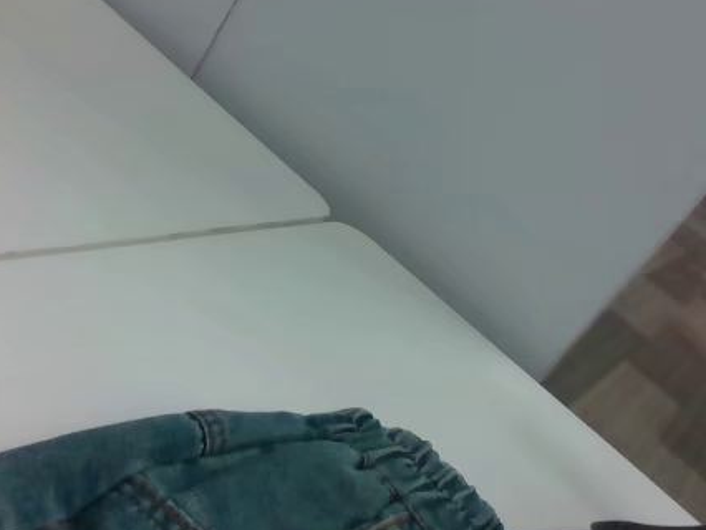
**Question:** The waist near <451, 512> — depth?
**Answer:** 38.4 centimetres

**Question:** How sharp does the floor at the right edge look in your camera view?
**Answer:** The floor at the right edge looks soft and somewhat blurry.

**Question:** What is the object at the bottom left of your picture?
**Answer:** It is a blue denim garment with a gathered waistband.

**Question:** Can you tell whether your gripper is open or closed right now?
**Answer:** No, not enough of my gripper is in view to tell whether it is open or closed.

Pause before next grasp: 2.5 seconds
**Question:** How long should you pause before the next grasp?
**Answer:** 2.5 seconds

